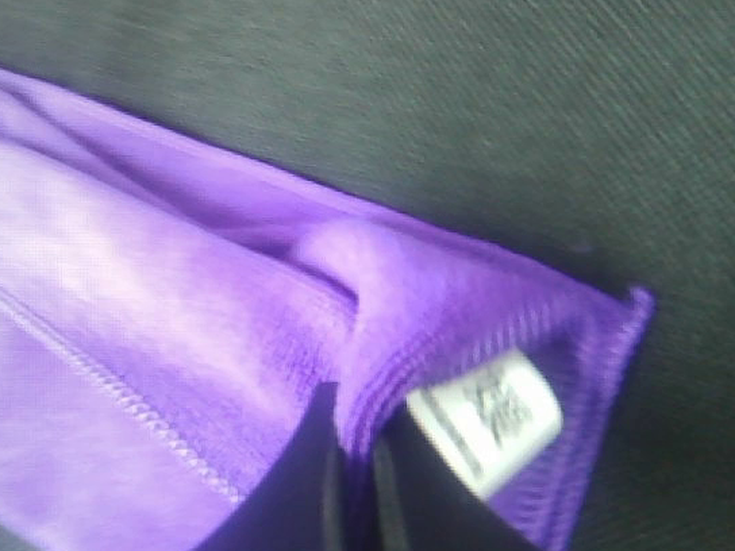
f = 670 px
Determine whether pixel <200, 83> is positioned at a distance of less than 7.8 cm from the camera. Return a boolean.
false

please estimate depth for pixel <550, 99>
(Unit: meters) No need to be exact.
approx. 0.15 m

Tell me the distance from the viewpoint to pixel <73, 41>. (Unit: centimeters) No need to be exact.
approx. 21 cm

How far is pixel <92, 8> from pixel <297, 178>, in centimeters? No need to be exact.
approx. 10 cm

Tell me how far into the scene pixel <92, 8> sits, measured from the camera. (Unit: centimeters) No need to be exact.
approx. 21 cm

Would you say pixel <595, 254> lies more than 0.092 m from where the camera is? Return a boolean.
true

